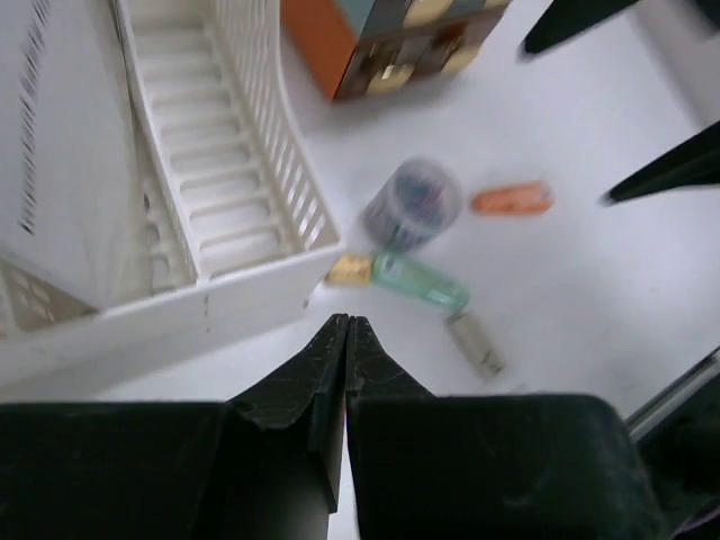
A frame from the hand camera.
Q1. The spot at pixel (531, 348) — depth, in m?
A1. 0.379 m, roughly.

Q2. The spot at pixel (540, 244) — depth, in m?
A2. 0.415 m, roughly.

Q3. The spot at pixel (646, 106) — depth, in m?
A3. 0.534 m, roughly.

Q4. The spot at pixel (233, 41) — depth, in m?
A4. 0.337 m, roughly.

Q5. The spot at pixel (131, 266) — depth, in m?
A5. 0.260 m, roughly.

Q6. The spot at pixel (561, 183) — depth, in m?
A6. 0.447 m, roughly.

